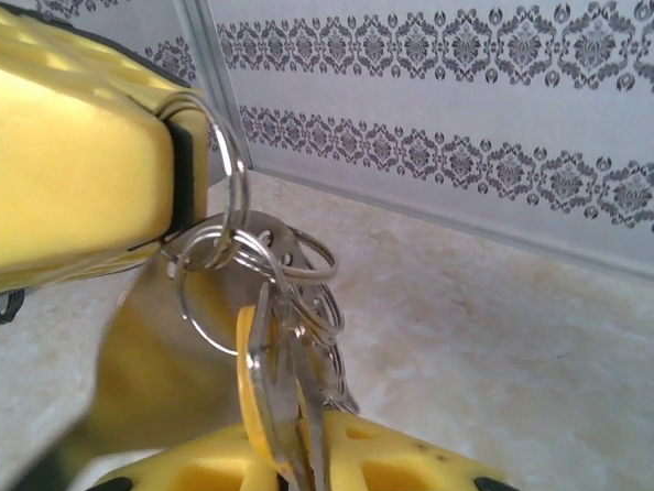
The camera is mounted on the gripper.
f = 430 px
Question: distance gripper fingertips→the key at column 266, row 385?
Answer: 2.8cm

